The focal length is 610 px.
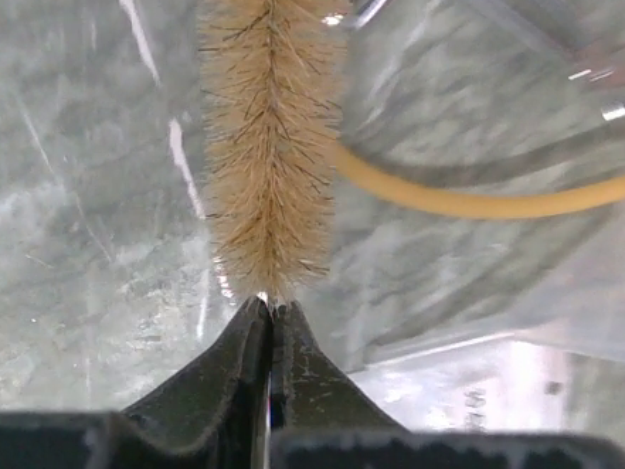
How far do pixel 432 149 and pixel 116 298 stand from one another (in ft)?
0.36

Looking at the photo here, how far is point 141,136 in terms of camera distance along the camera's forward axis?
0.17 m

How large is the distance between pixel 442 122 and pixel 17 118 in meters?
0.12

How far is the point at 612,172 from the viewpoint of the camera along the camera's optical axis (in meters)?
0.22

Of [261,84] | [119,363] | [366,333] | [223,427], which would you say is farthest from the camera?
[366,333]

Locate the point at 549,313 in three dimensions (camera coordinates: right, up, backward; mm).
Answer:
(89, -30, -231)

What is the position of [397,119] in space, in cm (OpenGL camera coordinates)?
(2.6, 3.5, -19.0)

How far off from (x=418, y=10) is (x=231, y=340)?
0.12m

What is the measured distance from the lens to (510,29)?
190 mm

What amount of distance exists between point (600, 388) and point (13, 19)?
0.25 meters

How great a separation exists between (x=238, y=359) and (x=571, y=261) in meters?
0.17

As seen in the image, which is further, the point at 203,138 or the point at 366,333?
the point at 366,333

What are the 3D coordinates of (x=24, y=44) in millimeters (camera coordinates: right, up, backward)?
(-74, 49, -156)

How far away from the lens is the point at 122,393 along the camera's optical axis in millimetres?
196

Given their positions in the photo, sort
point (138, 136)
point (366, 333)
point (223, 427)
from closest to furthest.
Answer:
point (223, 427) < point (138, 136) < point (366, 333)

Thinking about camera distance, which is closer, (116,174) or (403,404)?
(116,174)

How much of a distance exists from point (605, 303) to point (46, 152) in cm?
20.5

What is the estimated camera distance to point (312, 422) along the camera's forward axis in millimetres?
76

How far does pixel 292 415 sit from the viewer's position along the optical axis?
79 millimetres

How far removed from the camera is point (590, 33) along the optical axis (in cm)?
19.8

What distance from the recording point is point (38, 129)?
0.537 ft

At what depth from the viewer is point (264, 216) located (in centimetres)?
12.0
